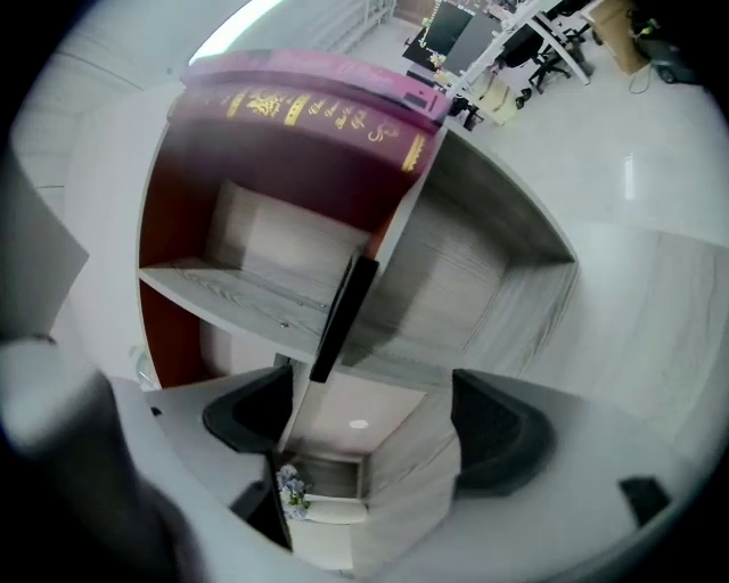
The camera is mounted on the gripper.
the spot at [517, 315] → the dark bar at [341, 313] length:
307 mm.
the spot at [406, 437] depth value:
356 mm.
the spot at [363, 195] distance from the spot at [406, 437]:
525 mm.
measured depth of the dark bar at [341, 313]:
119 mm.
